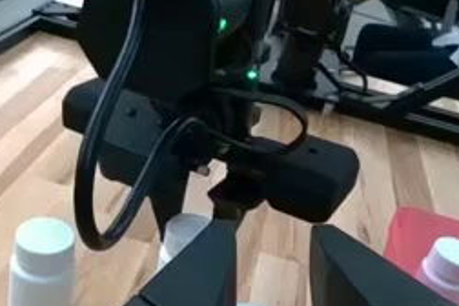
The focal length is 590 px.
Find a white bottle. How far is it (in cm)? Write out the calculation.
Pixel: (42, 283)
Edge pixels: (9, 276), (73, 279)
Size in pixels = √((73 − 9)² + (279 − 276)²) = 64 px
Real size ≈ 3.8 cm
Depth = focal length × real size / size in pixels = 590 × 3.8 / 64 = 35.0 cm
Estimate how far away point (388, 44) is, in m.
2.135
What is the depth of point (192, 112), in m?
0.301
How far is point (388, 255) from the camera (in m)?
0.484
